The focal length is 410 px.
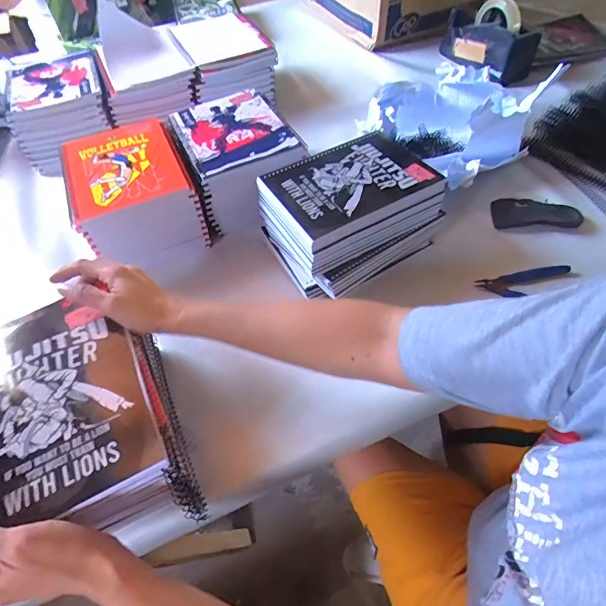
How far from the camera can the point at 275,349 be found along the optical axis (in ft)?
1.270

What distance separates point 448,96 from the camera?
2.337ft

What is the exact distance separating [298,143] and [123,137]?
0.267m

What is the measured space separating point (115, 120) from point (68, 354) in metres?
0.543

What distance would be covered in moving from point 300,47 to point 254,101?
673 millimetres

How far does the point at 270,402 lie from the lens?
48.7cm

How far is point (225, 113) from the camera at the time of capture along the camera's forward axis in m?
0.634

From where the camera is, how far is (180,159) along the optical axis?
1.861 feet

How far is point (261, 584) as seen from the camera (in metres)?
0.980

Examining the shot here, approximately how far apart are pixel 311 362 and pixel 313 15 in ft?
3.394

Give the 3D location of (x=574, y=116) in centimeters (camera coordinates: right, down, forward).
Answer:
(45.9, -31.5, 68.8)

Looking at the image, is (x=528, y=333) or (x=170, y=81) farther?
(x=170, y=81)

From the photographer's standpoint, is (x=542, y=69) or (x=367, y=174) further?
(x=542, y=69)

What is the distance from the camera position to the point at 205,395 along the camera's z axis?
0.486 metres

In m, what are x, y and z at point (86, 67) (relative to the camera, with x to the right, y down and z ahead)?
(-0.395, -0.430, 0.741)

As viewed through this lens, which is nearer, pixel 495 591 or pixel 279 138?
pixel 495 591

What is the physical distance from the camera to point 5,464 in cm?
32.2

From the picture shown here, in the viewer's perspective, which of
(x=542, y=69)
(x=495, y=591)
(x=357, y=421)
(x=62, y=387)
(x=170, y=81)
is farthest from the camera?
(x=542, y=69)

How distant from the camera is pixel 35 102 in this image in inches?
26.92

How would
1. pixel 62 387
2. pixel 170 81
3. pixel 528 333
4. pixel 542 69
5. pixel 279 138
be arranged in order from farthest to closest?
pixel 542 69, pixel 170 81, pixel 279 138, pixel 62 387, pixel 528 333

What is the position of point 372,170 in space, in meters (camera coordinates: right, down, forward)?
(0.092, -0.174, 0.533)

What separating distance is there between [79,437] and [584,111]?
0.860m

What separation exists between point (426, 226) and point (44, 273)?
0.542 metres
